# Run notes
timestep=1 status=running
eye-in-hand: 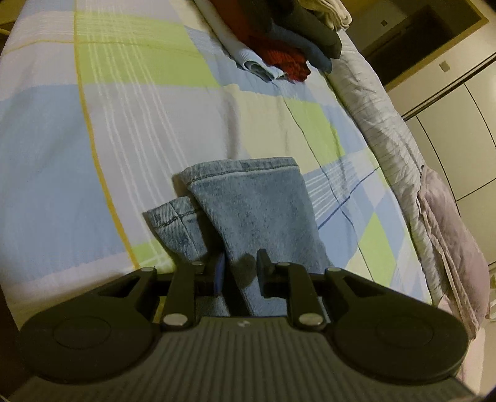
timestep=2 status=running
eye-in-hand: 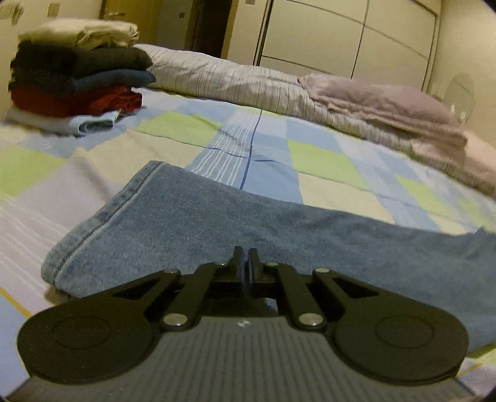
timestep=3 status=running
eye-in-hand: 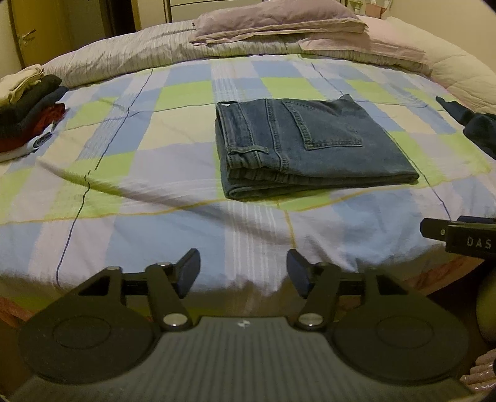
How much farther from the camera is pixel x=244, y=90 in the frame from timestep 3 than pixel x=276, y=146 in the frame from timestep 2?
116 millimeters
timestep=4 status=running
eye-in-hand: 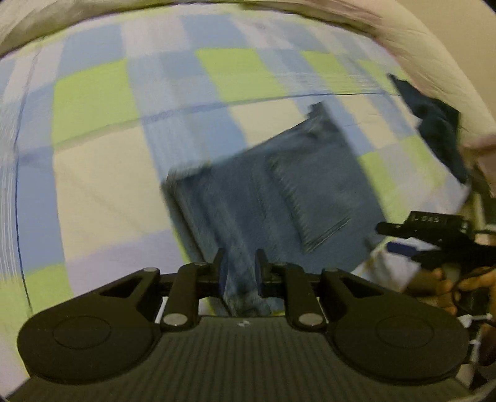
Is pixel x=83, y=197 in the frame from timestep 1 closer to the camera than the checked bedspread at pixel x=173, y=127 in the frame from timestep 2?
yes
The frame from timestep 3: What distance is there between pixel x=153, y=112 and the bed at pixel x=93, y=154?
172 millimeters
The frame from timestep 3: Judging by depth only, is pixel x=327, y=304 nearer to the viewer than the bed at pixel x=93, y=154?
yes
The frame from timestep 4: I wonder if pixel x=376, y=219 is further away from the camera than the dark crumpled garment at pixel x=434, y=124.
no
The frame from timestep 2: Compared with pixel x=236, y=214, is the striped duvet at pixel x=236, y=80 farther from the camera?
yes
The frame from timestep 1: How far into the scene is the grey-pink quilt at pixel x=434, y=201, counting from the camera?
582 millimeters
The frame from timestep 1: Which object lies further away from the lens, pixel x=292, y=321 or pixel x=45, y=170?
pixel x=45, y=170
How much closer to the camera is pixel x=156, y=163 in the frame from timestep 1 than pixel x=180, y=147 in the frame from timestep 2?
162 millimeters
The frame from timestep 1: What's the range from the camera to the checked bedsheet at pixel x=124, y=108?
162 millimeters
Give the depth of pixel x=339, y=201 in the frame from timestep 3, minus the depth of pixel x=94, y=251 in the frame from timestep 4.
61 millimeters
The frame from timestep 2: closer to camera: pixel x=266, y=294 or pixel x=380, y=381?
pixel x=380, y=381
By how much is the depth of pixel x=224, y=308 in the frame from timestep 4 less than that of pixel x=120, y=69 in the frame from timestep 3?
444 millimeters
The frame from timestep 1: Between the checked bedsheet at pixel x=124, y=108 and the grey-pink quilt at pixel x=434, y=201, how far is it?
815 millimeters
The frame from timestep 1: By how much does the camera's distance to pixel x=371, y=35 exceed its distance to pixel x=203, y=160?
1443 millimeters
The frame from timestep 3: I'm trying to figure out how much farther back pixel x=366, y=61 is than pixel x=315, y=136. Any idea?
458 millimeters
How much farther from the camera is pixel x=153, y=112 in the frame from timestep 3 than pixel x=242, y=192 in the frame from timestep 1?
291 millimeters
